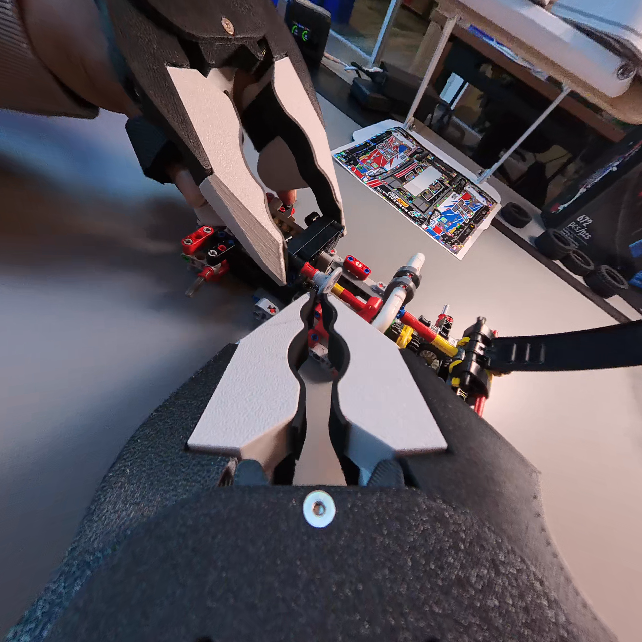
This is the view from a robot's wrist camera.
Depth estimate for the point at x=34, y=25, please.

Around 11.9 cm.

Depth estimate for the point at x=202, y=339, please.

Around 16.4 cm.

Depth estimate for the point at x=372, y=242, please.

Around 26.8 cm.

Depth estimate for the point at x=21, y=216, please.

Around 16.7 cm.

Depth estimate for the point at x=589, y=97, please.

Around 26.1 cm.

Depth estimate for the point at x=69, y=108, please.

Around 15.4 cm.

